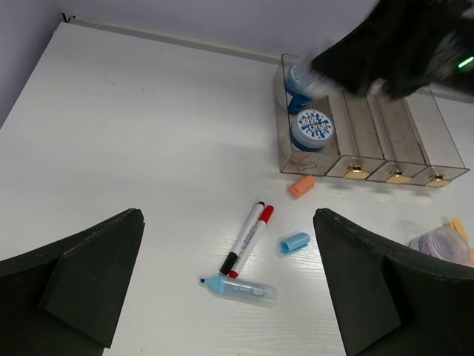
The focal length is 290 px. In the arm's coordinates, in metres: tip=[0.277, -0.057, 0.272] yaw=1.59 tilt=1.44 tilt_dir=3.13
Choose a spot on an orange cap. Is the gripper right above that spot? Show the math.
Orange cap: pixel (305, 185)
Spot straight below the gripper: (196, 299)
Offset right in the picture ≈ 0.160 m
Offset up in the picture ≈ 0.171 m
Picture right, in the arm's axes = (cos(yaw), sin(yaw)) = (cos(1.59), sin(1.59)) = (-0.019, 1.000)
Picture up, in the arm's axes = (-sin(yaw), cos(yaw)) = (-1.000, -0.019)
Move = offset right * picture right + offset up * picture up = 0.160 * (-0.019, 1.000) + 0.171 * (-1.000, -0.019) = (-0.174, 0.157) m
Goal = tip + move = (0.277, -0.057) + (-0.174, 0.157) = (0.103, 0.100) m
Length of the move = sqrt((-0.174)^2 + 0.157^2) = 0.234 m
Lined up (within 0.02 m)? 0.234 >= 0.02, so no
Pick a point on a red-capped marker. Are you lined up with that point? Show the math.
Red-capped marker: pixel (267, 213)
Spot straight below the gripper: (196, 299)
Offset right in the picture ≈ 0.098 m
Offset up in the picture ≈ 0.122 m
Picture right, in the arm's axes = (cos(yaw), sin(yaw)) = (cos(1.59), sin(1.59)) = (-0.019, 1.000)
Picture up, in the arm's axes = (-sin(yaw), cos(yaw)) = (-1.000, -0.019)
Move = offset right * picture right + offset up * picture up = 0.098 * (-0.019, 1.000) + 0.122 * (-1.000, -0.019) = (-0.124, 0.096) m
Goal = tip + move = (0.277, -0.057) + (-0.124, 0.096) = (0.153, 0.039) m
Length of the move = sqrt((-0.124)^2 + 0.096^2) = 0.157 m
Lined up (within 0.02 m)? 0.157 >= 0.02, so no
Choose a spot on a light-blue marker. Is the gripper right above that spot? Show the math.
Light-blue marker: pixel (229, 288)
Spot straight below the gripper: (196, 299)
Offset right in the picture ≈ 0.042 m
Offset up in the picture ≈ 0.012 m
Picture right, in the arm's axes = (cos(yaw), sin(yaw)) = (cos(1.59), sin(1.59)) = (-0.019, 1.000)
Picture up, in the arm's axes = (-sin(yaw), cos(yaw)) = (-1.000, -0.019)
Move = offset right * picture right + offset up * picture up = 0.042 * (-0.019, 1.000) + 0.012 * (-1.000, -0.019) = (-0.013, 0.042) m
Goal = tip + move = (0.277, -0.057) + (-0.013, 0.042) = (0.264, -0.015) m
Length of the move = sqrt((-0.013)^2 + 0.042^2) = 0.044 m
Lined up (within 0.02 m)? 0.044 >= 0.02, so no
